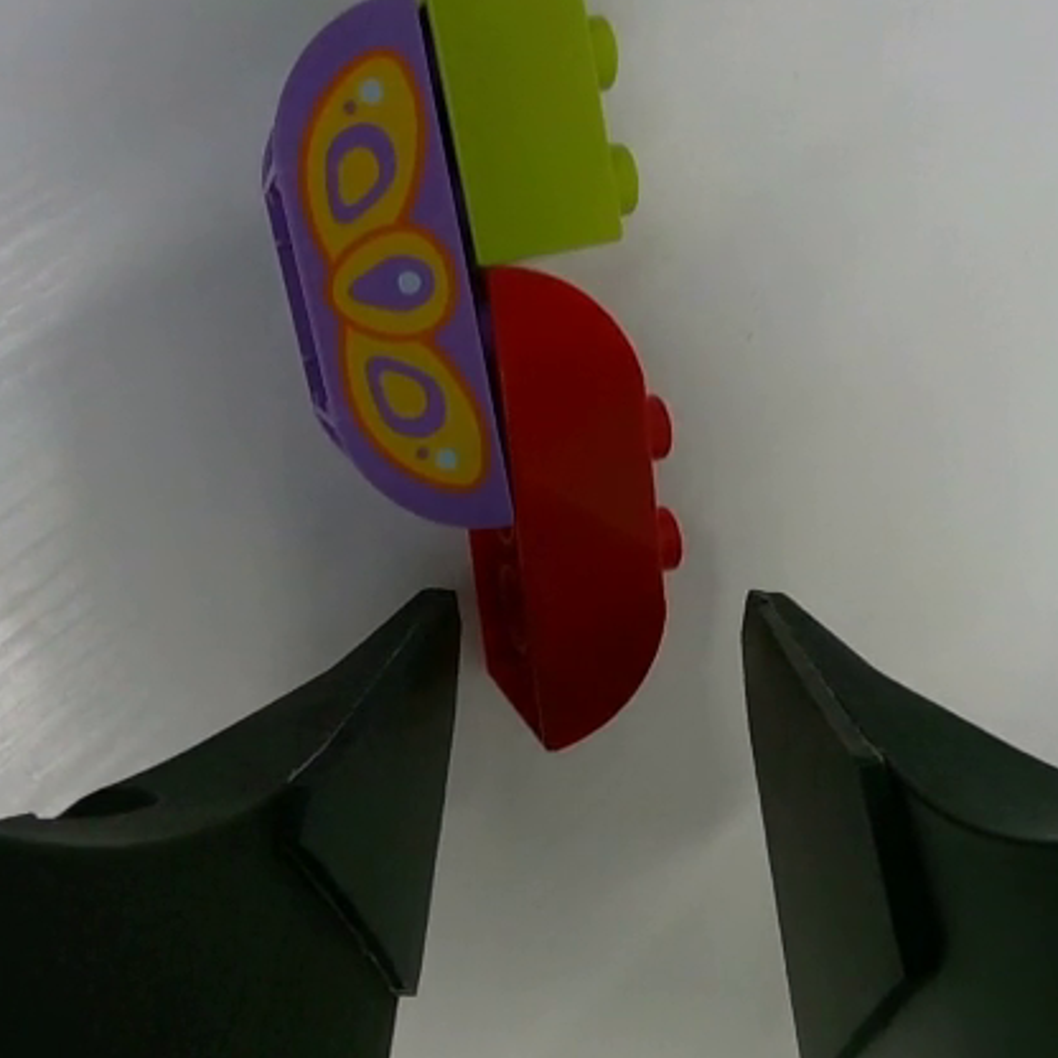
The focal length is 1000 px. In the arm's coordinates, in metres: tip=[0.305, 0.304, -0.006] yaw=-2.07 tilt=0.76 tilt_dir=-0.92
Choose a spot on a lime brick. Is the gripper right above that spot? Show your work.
Lime brick: at (522, 75)
Going straight down, the gripper lands at: (597, 625)
Gap right in the image ≈ -0.015 m
Gap up in the image ≈ 0.073 m
Image right, in the arm's axes = (cos(yaw), sin(yaw)) = (cos(-2.07), sin(-2.07)) = (-0.479, -0.878)
Image up, in the arm's axes = (-sin(yaw), cos(yaw)) = (0.878, -0.479)
Move = gap right × image right + gap up × image up = -0.015 × (-0.479, -0.878) + 0.073 × (0.878, -0.479) = (0.071, -0.022) m
Target = tip + move = (0.305, 0.304) + (0.071, -0.022) = (0.376, 0.282) m
Distance to move = √(0.071² + (-0.022)²) = 0.074 m
Lined up (within 0.02 m)? 0.074 ≥ 0.02, so no
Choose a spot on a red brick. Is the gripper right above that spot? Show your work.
Red brick: at (578, 545)
Going straight down, the gripper lands at: (597, 625)
Gap right in the image ≈ -0.009 m
Gap up in the image ≈ 0.017 m
Image right, in the arm's axes = (cos(yaw), sin(yaw)) = (cos(-2.07), sin(-2.07)) = (-0.479, -0.878)
Image up, in the arm's axes = (-sin(yaw), cos(yaw)) = (0.878, -0.479)
Move = gap right × image right + gap up × image up = -0.009 × (-0.479, -0.878) + 0.017 × (0.878, -0.479) = (0.019, 0.000) m
Target = tip + move = (0.305, 0.304) + (0.019, 0.000) = (0.324, 0.304) m
Distance to move = √(0.019² + 0.000²) = 0.019 m
Lined up (within 0.02 m)? 0.019 < 0.02, so yes
